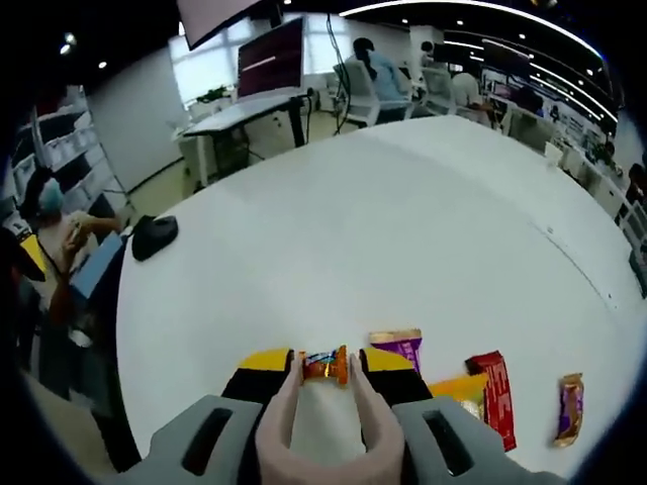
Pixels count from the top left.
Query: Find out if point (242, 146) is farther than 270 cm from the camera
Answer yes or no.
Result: No
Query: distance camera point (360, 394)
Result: It's about 6.7 cm away.
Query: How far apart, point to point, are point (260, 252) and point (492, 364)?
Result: I'd say 24.7 cm.
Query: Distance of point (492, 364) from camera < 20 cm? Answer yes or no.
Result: Yes
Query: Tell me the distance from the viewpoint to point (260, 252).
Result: Depth: 22.8 cm.
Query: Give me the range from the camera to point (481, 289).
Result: Approximately 16.5 cm.
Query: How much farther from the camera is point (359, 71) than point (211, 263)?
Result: Just about 92.5 cm.
